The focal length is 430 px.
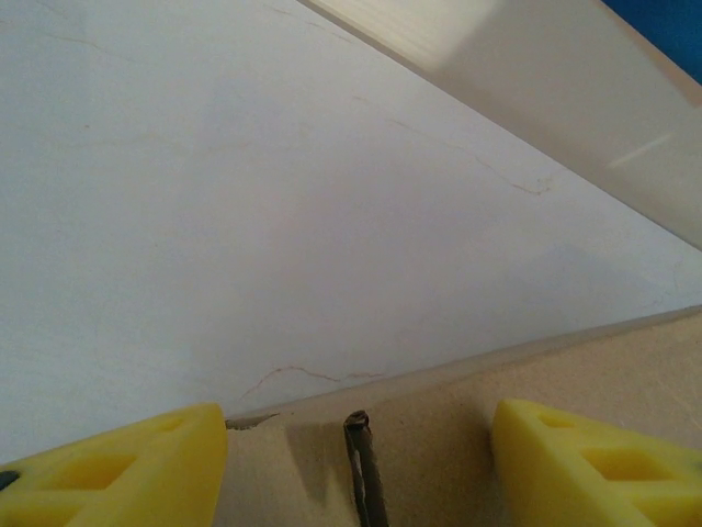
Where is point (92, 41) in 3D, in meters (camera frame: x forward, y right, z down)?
(0.251, -0.153, -0.130)

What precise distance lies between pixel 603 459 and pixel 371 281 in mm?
222

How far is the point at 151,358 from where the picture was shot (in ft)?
0.686

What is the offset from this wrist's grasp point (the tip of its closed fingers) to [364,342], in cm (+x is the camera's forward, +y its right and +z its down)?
(17.8, 0.7, 1.5)

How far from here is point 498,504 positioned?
0.286 feet

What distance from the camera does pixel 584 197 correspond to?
47.0 cm

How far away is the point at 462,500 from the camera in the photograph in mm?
85

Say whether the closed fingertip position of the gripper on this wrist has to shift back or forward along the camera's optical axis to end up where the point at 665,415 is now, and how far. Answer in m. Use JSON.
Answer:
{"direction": "forward", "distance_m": 0.025}

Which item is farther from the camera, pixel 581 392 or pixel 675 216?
pixel 675 216

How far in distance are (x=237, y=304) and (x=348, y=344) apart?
7.1 cm

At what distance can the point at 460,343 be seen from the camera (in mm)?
309

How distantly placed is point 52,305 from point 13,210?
5.0cm

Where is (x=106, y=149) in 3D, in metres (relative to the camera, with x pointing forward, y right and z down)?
(0.234, -0.134, -0.062)

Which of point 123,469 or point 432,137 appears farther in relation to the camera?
point 432,137

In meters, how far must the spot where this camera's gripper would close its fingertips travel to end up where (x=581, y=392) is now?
0.060

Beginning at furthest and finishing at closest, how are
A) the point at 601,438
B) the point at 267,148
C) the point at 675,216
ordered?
the point at 675,216, the point at 267,148, the point at 601,438

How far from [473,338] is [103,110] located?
28.0 centimetres

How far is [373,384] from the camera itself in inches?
10.17

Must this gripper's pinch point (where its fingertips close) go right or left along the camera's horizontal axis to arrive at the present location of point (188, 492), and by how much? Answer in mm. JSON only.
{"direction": "left", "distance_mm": 31}

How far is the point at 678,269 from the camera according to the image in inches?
20.53

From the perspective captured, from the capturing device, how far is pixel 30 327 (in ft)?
0.622

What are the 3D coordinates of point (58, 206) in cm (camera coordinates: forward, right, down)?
(21.2, -14.5, -2.8)

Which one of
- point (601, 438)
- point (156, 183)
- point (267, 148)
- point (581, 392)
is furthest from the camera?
point (267, 148)

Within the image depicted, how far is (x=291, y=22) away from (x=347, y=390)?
282mm

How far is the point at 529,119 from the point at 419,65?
0.439 feet

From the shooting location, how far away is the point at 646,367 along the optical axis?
0.413 feet

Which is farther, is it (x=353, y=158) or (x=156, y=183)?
(x=353, y=158)
